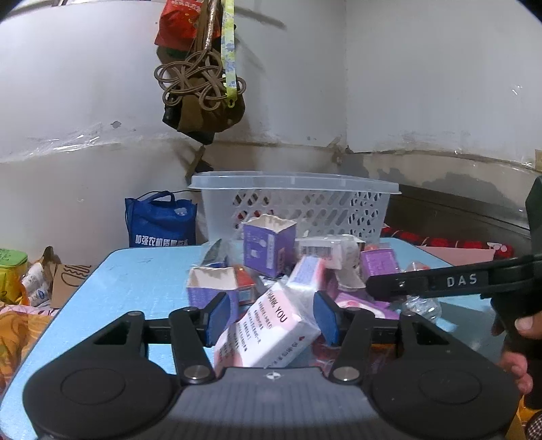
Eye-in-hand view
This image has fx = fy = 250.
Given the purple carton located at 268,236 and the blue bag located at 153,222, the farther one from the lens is the blue bag.
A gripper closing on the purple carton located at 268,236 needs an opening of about 5.0 centimeters.
